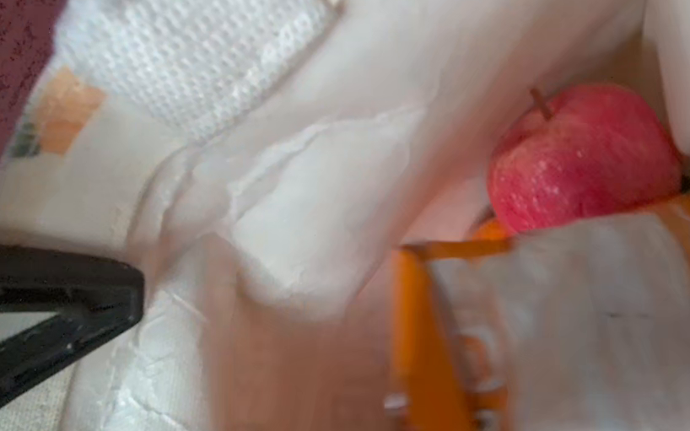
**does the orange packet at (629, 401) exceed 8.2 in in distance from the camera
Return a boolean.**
False

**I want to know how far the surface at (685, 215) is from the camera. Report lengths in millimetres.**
153 mm

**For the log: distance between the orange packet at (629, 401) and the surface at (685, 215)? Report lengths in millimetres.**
50 mm

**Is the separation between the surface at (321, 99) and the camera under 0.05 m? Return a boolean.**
False

